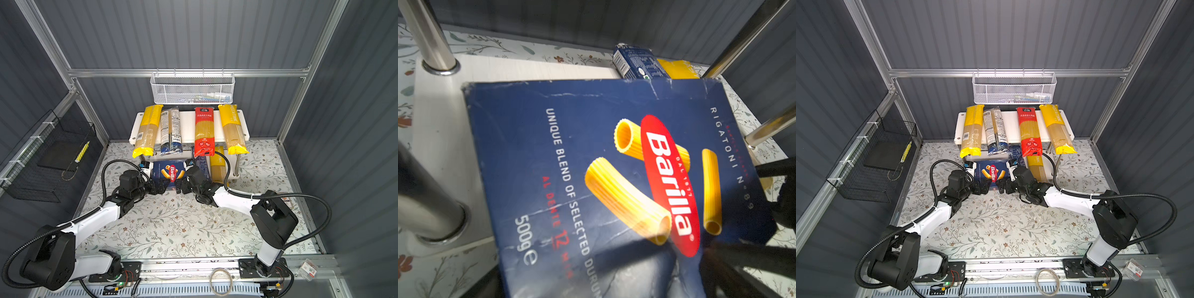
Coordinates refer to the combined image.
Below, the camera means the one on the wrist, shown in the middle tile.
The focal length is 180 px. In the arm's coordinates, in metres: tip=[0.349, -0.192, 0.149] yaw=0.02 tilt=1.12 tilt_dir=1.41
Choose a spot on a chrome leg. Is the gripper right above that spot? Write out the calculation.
Chrome leg: pixel (429, 32)
Spot straight below the gripper: (611, 258)
Offset right in the image ≈ -0.165 m
Offset up in the image ≈ 0.163 m
Image right, in the arm's axes = (cos(yaw), sin(yaw)) = (cos(0.02), sin(0.02)) = (1.000, 0.020)
Image up, in the arm's axes = (-sin(yaw), cos(yaw)) = (-0.020, 1.000)
Move = offset right * image right + offset up * image up = -0.165 * (1.000, 0.020) + 0.163 * (-0.020, 1.000) = (-0.168, 0.160) m
Goal = tip + move = (0.349, -0.192) + (-0.168, 0.160) = (0.181, -0.032) m
Length of the move = sqrt((-0.168)^2 + 0.160^2) = 0.232 m
Lined up (within 0.02 m)? 0.232 >= 0.02, so no
